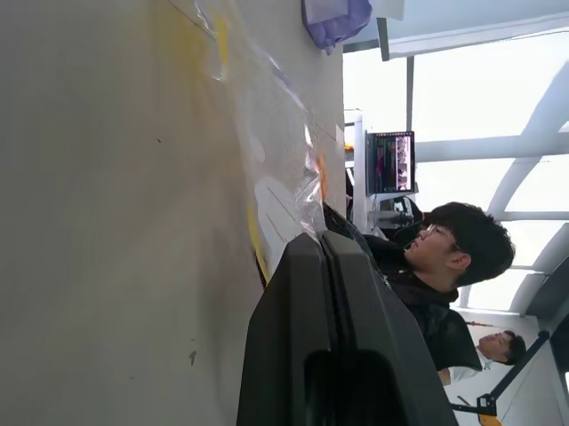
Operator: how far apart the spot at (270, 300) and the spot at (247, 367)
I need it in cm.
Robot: 1.4 cm
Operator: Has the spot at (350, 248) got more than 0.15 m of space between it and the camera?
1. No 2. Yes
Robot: 1.
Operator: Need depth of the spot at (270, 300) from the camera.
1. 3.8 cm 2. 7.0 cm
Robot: 2.
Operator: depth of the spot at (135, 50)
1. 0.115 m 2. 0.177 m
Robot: 2.
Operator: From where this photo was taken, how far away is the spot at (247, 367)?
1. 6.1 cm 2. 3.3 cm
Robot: 1.
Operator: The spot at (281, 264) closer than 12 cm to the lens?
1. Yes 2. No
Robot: 1.
